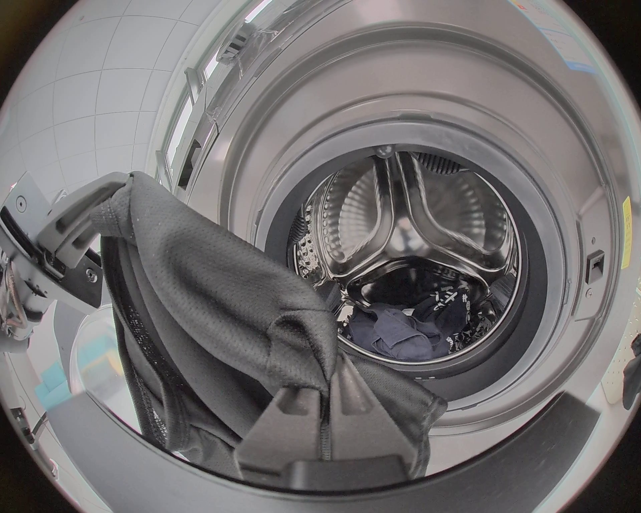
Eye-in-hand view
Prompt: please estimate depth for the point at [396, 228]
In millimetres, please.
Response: 370 millimetres

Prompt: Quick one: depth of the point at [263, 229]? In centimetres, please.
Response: 18.0 centimetres

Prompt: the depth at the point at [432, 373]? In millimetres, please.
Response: 198 millimetres

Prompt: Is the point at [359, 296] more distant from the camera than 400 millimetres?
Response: yep

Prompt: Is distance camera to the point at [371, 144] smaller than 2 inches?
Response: nope

